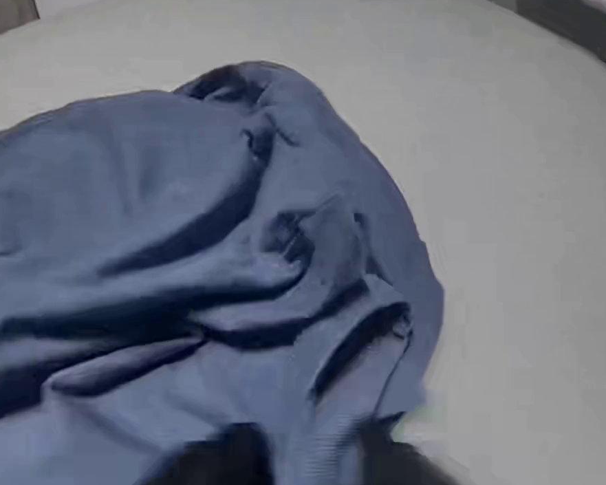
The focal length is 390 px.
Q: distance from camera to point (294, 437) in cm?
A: Around 9.9 centimetres
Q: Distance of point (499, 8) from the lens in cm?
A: Around 58.8 centimetres
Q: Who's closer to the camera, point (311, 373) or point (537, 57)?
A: Point (311, 373)
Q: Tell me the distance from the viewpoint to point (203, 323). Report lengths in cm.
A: Around 12.6 centimetres
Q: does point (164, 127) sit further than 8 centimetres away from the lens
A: Yes
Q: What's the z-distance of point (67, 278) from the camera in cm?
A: Around 12.6 centimetres
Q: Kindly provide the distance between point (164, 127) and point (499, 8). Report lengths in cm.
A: Around 70.3 centimetres
